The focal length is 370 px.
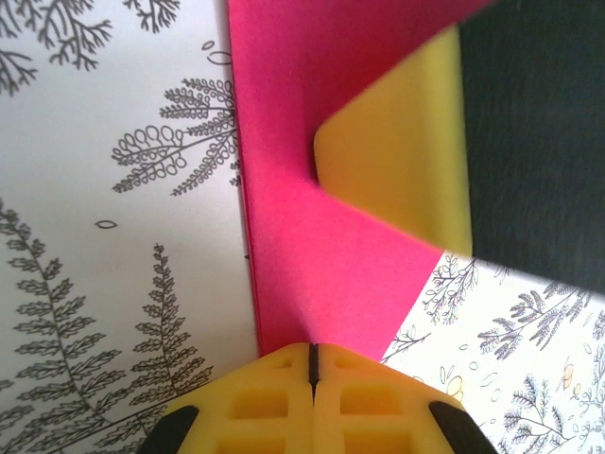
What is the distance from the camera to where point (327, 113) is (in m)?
0.089

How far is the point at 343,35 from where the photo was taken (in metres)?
0.088

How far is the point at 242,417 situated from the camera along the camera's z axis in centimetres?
7.1

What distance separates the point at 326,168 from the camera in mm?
83

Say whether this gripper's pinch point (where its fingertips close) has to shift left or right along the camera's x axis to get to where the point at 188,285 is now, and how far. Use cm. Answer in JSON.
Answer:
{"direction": "left", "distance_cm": 2.6}

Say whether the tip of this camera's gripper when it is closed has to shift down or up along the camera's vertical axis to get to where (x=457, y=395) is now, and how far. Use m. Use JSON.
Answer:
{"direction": "down", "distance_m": 0.029}

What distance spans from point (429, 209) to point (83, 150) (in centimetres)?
6.0

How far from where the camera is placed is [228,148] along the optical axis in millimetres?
77

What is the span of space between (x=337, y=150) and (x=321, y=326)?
46 mm

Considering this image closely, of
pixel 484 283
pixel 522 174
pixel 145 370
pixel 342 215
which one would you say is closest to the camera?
pixel 522 174

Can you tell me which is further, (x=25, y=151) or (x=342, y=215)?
(x=342, y=215)

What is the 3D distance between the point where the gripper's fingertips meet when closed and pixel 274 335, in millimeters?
13

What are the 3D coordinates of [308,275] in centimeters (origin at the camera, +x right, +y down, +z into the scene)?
(0.1, 1.2, 9.2)

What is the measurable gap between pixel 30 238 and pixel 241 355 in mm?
48

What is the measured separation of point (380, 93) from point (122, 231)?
0.053 m

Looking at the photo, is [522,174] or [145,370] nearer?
[522,174]

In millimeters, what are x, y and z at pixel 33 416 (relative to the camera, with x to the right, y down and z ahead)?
(-48, 34, 65)

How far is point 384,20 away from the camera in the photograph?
0.094 meters

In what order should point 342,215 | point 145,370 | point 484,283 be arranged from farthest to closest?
point 484,283
point 342,215
point 145,370

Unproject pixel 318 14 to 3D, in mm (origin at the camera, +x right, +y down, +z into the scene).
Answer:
(3, -49, 83)

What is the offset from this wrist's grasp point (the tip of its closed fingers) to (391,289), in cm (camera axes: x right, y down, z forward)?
(2.4, -1.6, 1.6)

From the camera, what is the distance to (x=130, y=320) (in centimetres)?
7.2

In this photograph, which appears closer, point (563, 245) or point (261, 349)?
point (563, 245)

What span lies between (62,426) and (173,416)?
0.082ft

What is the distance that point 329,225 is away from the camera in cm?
9.3

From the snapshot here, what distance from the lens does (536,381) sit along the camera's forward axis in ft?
0.564
